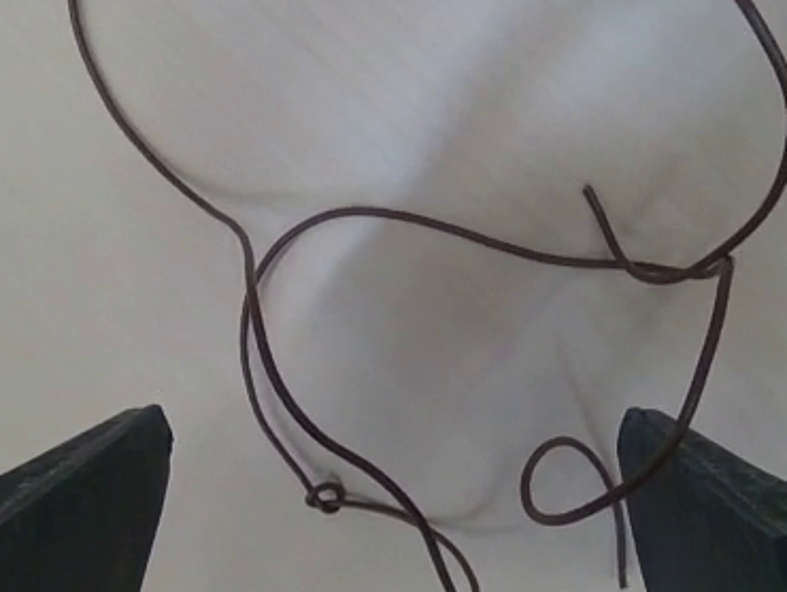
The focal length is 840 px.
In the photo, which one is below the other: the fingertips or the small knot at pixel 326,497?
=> the small knot at pixel 326,497
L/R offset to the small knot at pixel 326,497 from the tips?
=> 0.7in to the left
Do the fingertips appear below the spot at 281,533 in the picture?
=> no
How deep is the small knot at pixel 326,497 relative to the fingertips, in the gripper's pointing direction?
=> 0.7in
